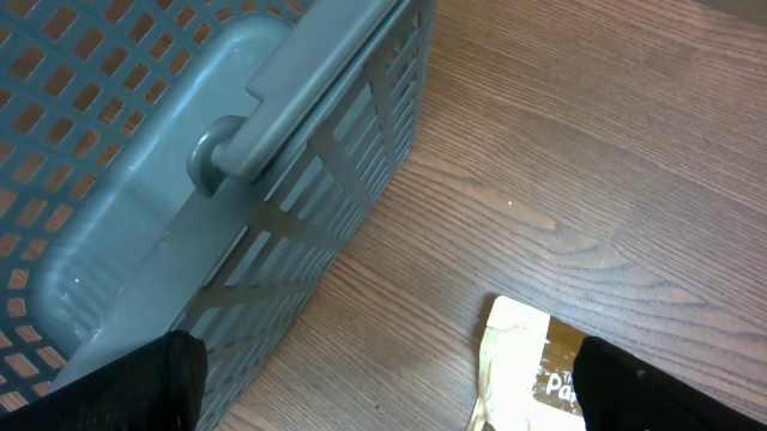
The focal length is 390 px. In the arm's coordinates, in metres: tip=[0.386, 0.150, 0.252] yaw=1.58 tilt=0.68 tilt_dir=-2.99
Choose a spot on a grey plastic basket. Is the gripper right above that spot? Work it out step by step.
Grey plastic basket: at (219, 97)
Going straight down, the gripper lands at: (415, 316)
Gap right in the image ≈ -0.193 m
Gap up in the image ≈ 0.212 m
Image right, in the arm's axes = (cos(yaw), sin(yaw)) = (cos(1.58), sin(1.58)) = (-0.009, 1.000)
Image up, in the arm's axes = (-sin(yaw), cos(yaw)) = (-1.000, -0.009)
Move = gap right × image right + gap up × image up = -0.193 × (-0.009, 1.000) + 0.212 × (-1.000, -0.009) = (-0.210, -0.195) m
Goal = tip + move = (0.386, 0.150) + (-0.210, -0.195) = (0.176, -0.045) m
Distance to move = √((-0.210)² + (-0.195)²) = 0.287 m
Lined up (within 0.02 m)? 0.287 ≥ 0.02, so no
